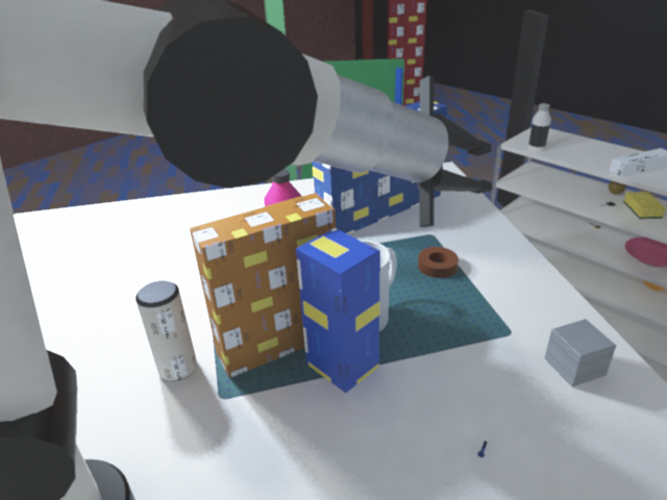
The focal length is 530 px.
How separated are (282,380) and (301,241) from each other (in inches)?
7.53

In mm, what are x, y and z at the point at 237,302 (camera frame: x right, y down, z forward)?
(-119, 65, 657)

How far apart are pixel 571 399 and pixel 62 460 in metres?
0.56

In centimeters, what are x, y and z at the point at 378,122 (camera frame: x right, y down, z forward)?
(3.3, -9.2, 37.9)

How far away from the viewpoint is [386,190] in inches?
39.98

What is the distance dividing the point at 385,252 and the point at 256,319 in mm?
204

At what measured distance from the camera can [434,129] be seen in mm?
421

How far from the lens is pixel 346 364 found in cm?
65.4

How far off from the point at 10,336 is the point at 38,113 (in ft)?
0.56

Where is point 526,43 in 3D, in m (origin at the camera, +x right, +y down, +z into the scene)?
(0.869, -0.930, 2.365)

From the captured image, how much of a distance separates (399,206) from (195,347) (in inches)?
19.61

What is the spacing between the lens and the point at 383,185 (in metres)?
1.00

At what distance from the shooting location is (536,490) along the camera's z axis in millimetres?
559

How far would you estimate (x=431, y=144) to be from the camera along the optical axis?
41.8cm

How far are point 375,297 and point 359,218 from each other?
0.38 metres

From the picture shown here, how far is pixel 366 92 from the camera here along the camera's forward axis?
1.246 feet

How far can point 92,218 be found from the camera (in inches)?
43.26

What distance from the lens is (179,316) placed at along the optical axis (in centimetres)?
66.6
